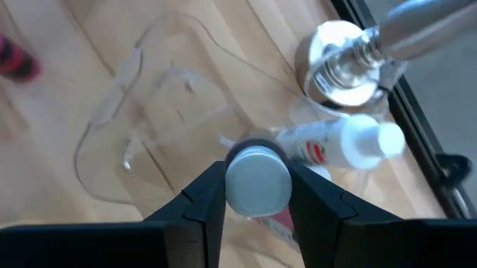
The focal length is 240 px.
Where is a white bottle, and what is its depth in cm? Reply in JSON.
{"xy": [348, 142], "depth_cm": 20.5}
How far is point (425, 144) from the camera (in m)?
0.408
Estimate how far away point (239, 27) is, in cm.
34.1
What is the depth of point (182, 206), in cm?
6.5
